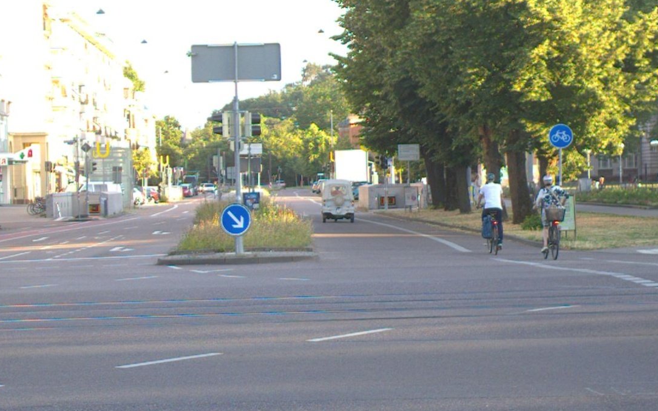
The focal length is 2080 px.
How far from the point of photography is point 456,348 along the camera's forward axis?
19.1 m

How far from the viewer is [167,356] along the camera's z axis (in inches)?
727

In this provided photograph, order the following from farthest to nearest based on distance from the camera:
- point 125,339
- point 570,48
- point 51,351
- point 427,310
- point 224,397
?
point 570,48, point 427,310, point 125,339, point 51,351, point 224,397

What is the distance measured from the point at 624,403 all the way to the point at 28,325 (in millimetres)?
9636

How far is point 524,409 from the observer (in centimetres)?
1450

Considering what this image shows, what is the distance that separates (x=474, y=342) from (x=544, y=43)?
39379 millimetres

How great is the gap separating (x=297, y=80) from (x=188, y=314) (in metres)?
22.4

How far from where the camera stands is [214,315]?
24.2m

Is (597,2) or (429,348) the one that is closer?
(429,348)

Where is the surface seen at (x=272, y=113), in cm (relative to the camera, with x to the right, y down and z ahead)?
(-126, -204, 4622)

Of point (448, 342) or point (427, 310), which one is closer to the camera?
point (448, 342)

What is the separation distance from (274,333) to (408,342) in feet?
5.89

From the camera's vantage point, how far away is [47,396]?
1536cm

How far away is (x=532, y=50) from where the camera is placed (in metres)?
58.0

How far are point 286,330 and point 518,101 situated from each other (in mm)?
40655

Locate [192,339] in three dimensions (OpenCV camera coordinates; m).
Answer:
(-1.33, 1.31, 20.33)

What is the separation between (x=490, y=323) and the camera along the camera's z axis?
21.8 meters

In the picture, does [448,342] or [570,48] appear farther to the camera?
[570,48]

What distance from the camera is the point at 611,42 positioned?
56753 millimetres

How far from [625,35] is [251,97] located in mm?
15255

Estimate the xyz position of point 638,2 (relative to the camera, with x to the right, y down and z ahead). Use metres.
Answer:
(8.99, -5.86, 60.63)

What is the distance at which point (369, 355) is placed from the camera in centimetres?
1837

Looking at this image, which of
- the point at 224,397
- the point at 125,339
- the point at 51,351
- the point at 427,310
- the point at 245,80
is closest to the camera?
the point at 224,397
